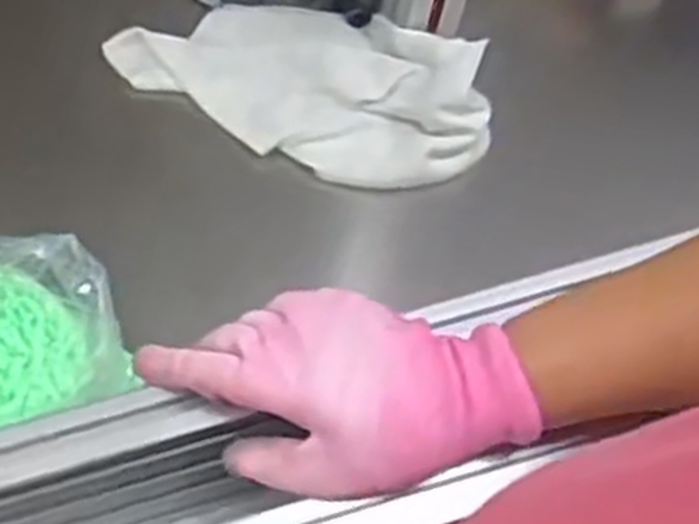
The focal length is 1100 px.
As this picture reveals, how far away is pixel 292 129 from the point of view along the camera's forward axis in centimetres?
74.8

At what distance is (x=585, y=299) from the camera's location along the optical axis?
503 mm

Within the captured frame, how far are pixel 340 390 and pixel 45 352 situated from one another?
0.182 m

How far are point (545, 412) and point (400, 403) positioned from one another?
0.059 m

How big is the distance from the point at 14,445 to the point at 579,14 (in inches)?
22.72

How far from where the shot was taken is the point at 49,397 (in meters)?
0.544

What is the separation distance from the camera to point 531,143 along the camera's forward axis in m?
0.917

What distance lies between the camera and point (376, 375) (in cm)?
48.9

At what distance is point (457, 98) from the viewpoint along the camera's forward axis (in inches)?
29.20

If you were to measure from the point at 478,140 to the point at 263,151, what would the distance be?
140 mm

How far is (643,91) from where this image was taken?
0.909m

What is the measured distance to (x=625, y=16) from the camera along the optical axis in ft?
2.913

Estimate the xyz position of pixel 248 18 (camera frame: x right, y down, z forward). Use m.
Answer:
(-0.076, -0.174, 0.796)

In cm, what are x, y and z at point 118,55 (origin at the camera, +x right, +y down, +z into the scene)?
(-16.7, -14.9, 77.7)

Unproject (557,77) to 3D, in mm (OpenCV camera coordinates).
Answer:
(152, -141, 905)

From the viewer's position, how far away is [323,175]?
2.442 feet
